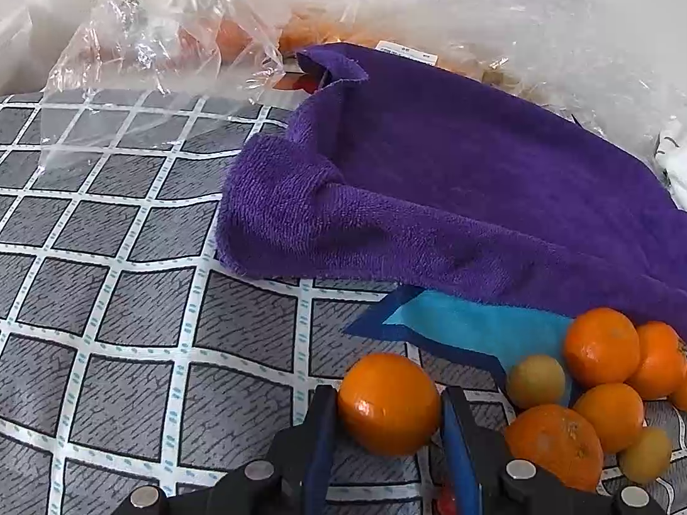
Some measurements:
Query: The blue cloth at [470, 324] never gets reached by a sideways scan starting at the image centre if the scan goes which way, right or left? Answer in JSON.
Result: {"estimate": "left"}
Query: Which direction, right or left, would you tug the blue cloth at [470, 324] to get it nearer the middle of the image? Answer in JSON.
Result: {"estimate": "left"}
